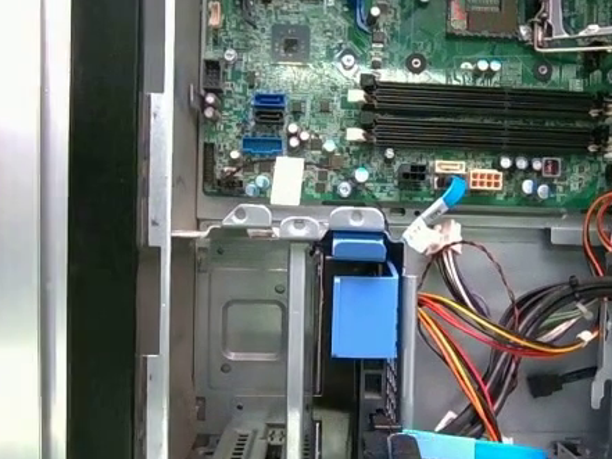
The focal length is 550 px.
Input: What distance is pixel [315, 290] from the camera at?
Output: The camera is 18.0cm from pixel [315, 290].
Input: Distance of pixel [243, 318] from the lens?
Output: 33.0cm, roughly.
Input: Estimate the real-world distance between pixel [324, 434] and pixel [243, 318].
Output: Roughly 15.7cm.
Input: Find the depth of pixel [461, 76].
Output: Around 31.4cm.
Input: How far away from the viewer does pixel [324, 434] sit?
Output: Maybe 17.9cm.
